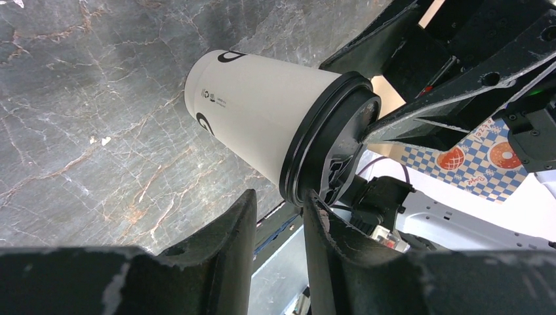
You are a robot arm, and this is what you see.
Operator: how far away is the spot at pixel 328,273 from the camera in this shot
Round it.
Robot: 7 centimetres.
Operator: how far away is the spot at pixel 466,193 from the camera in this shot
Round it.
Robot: 54 centimetres.
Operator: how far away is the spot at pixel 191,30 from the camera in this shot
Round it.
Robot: 19 centimetres.
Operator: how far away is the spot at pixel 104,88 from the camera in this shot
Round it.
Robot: 16 centimetres.
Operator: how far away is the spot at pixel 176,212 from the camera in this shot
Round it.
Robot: 26 centimetres.
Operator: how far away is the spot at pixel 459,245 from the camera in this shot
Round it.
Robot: 42 centimetres.
